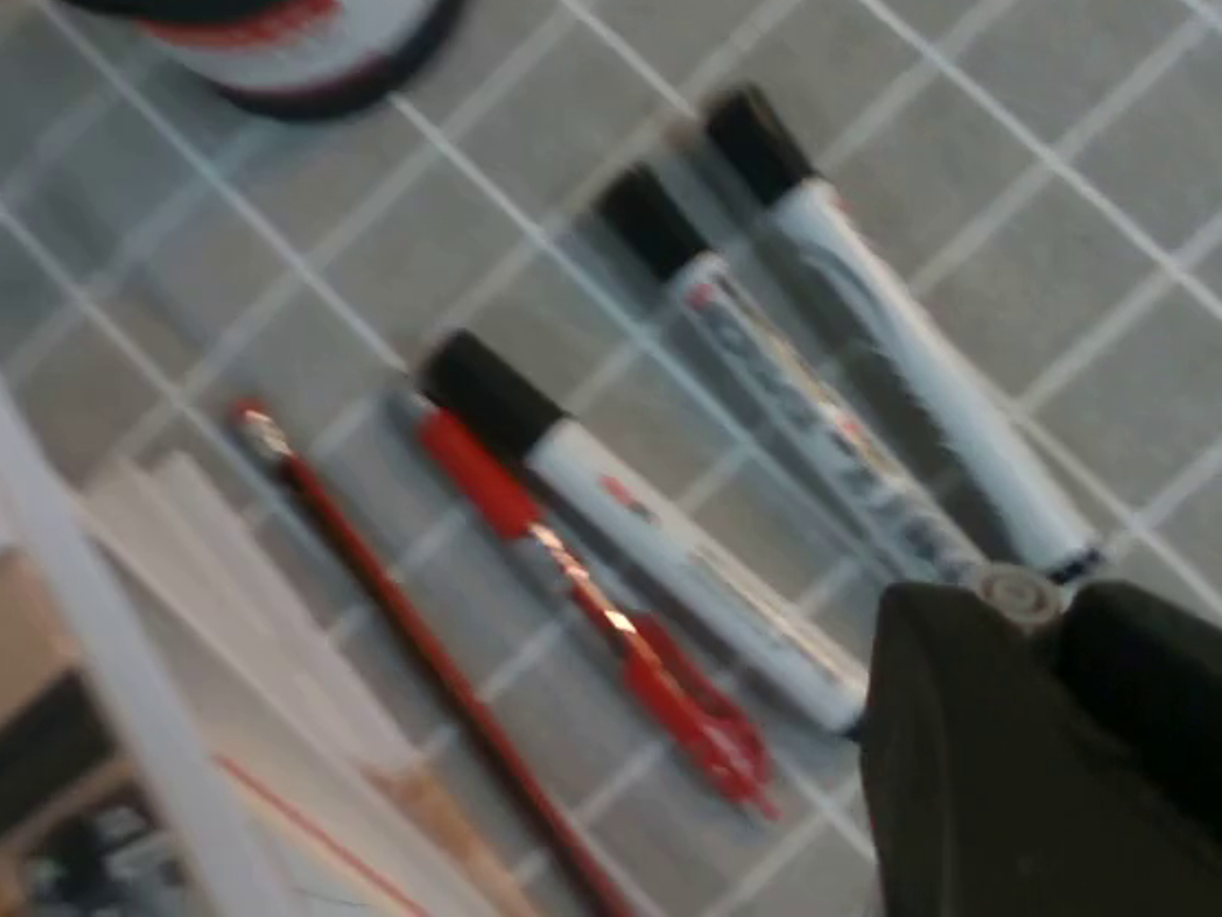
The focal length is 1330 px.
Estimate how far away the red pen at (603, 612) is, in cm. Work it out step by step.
True span ≈ 13.0 cm
Edges: (405, 397), (765, 789)
Span in pixels = √((765 - 405)² + (789 - 397)²) = 532 px
Depth = focal length × true span / span in pixels = 1330 × 13.0 / 532 = 32.5 cm
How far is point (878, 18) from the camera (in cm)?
32.4
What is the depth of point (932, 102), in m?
0.321
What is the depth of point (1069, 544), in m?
0.305
